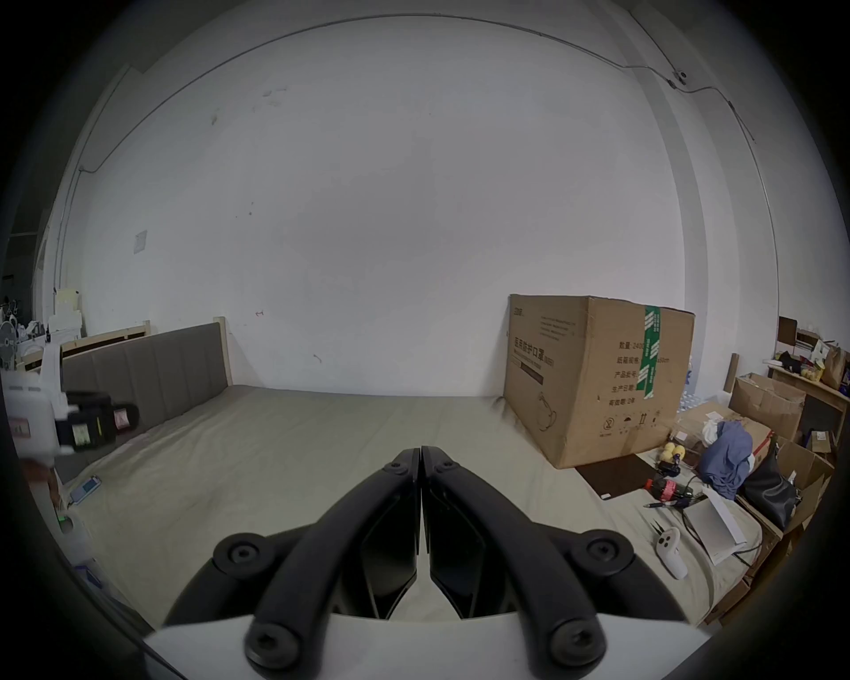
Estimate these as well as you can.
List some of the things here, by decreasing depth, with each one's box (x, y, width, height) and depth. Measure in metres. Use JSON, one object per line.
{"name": "large brown cardboard box", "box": [504, 295, 190, 173], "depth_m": 0.569}
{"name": "dark brown flat board", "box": [576, 454, 80, 45], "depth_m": 0.523}

